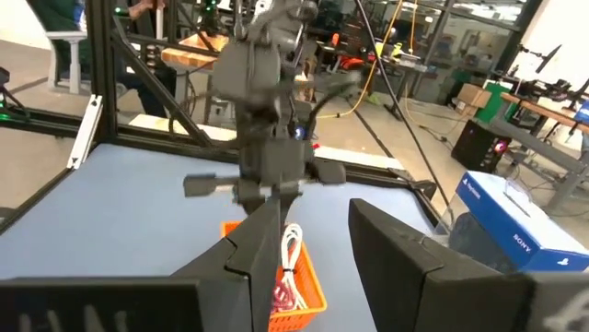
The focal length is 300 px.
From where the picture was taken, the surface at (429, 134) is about 3.78 m away.
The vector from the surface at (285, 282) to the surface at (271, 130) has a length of 0.19 m.
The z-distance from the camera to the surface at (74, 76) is 1.77 m.
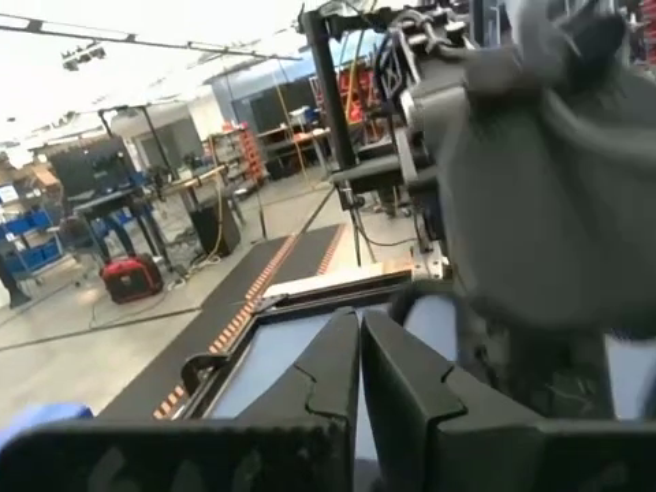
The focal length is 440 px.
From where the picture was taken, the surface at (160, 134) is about 4.55 m away.
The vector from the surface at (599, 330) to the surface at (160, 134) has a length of 4.93 m.
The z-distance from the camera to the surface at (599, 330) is 0.12 m.
